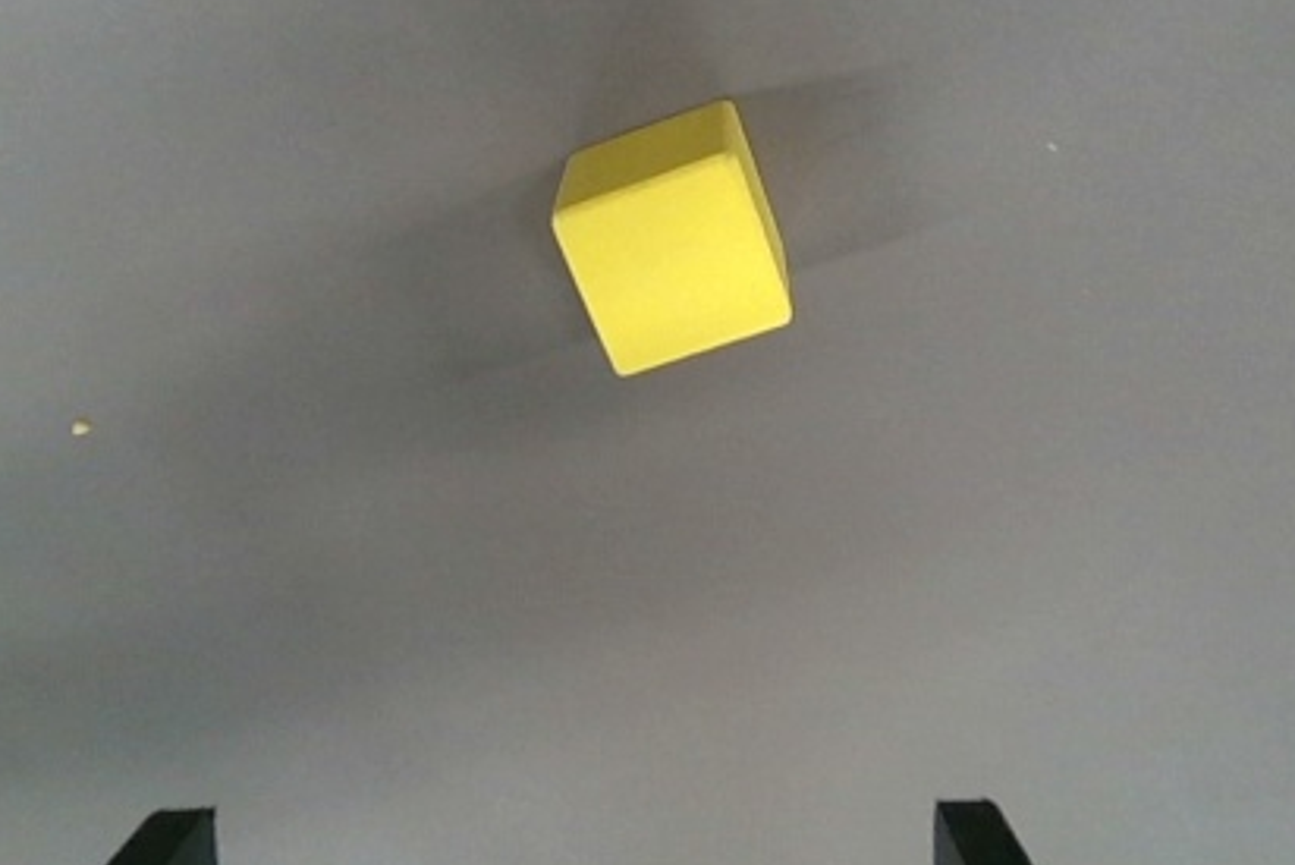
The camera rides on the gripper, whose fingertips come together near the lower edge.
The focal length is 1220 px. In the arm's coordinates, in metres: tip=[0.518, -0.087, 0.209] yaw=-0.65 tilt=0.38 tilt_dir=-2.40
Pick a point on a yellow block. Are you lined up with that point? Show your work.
Yellow block: pixel (661, 212)
Where the gripper would land: (652, 312)
Gap right in the picture ≈ 0.002 m
Gap up in the picture ≈ 0.027 m
Picture right, in the arm's axes = (cos(yaw), sin(yaw)) = (cos(-0.65), sin(-0.65)) = (0.796, -0.605)
Picture up, in the arm's axes = (-sin(yaw), cos(yaw)) = (0.605, 0.796)
Move = gap right × picture right + gap up × picture up = 0.002 × (0.796, -0.605) + 0.027 × (0.605, 0.796) = (0.018, 0.020) m
Target = tip + move = (0.518, -0.087) + (0.018, 0.020) = (0.536, -0.067) m
Distance to move = √(0.018² + 0.020²) = 0.027 m
Lined up (within 0.02 m)? 0.027 ≥ 0.02, so no
